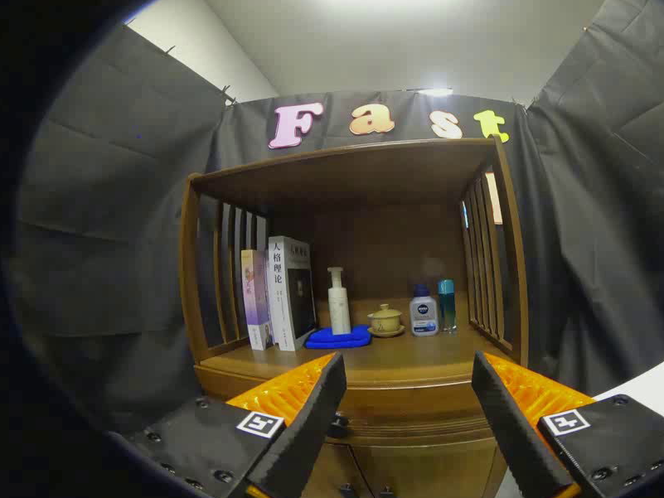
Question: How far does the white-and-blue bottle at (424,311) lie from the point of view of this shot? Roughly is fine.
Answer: 539 millimetres.

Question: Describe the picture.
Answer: A gripper with orange finger pads faces a brown wooden cabinet holding books, bottles, a blue cloth and a lidded cup, with colourful letters on the dark sheeting above.

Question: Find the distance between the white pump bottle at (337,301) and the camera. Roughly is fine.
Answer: 590 millimetres.

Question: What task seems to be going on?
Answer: A gripper seems to be approaching a wooden shelf, perhaps to pick up or arrange the items on it.

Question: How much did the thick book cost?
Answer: Can't tell from a photo.

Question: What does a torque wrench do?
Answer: It tightens a bolt or nut to a chosen torque.

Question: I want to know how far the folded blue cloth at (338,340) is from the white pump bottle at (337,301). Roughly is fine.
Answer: 102 millimetres.

